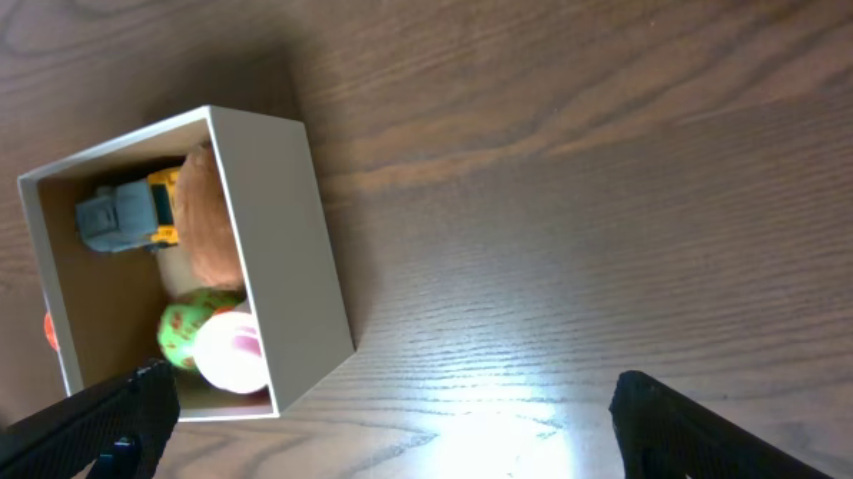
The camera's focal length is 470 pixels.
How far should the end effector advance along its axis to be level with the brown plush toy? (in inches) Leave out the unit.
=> 7.9
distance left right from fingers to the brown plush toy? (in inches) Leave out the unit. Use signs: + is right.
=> -4.8
